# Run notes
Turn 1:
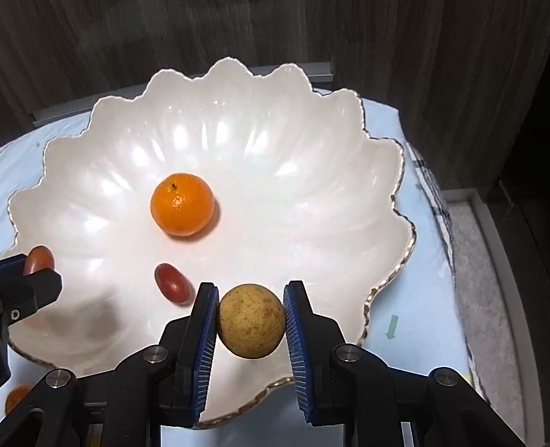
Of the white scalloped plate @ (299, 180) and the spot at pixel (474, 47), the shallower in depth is the white scalloped plate @ (299, 180).
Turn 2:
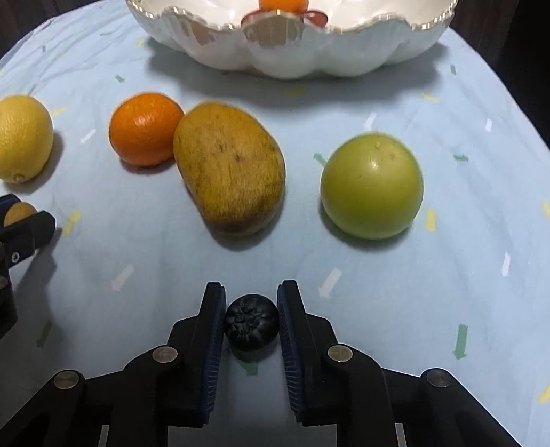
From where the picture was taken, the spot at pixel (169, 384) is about 7.0cm away.
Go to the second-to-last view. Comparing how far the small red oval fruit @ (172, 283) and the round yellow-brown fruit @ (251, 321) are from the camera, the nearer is the round yellow-brown fruit.
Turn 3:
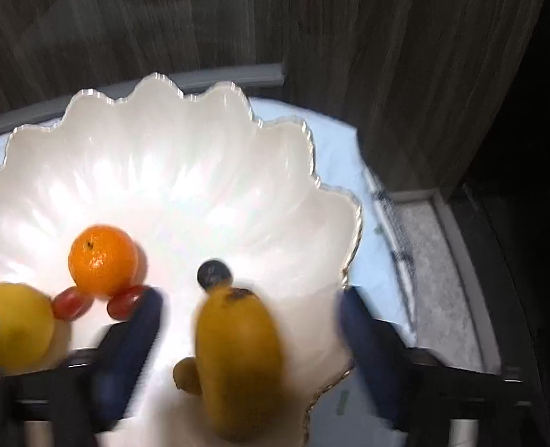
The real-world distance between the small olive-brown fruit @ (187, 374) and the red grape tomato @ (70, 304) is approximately 9.1cm.
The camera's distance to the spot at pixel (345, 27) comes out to 38.4cm.
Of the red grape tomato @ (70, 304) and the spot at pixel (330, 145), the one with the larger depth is the spot at pixel (330, 145).
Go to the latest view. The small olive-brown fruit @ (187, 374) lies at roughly 15.4cm from the camera.
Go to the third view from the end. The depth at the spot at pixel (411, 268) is 20.6cm.
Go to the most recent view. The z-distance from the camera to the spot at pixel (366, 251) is 20.8cm.
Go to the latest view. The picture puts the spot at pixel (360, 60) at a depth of 43.2cm.
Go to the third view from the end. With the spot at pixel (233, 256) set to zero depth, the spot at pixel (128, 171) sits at 4.5cm.
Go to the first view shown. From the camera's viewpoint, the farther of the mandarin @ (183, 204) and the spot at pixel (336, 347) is the mandarin @ (183, 204).
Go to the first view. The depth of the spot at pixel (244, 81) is 26.7cm.
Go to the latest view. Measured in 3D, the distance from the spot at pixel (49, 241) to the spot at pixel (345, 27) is 42.8cm.
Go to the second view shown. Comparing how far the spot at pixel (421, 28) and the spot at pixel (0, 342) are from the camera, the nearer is the spot at pixel (0, 342).
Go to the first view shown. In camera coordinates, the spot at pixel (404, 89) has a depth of 50.6cm.
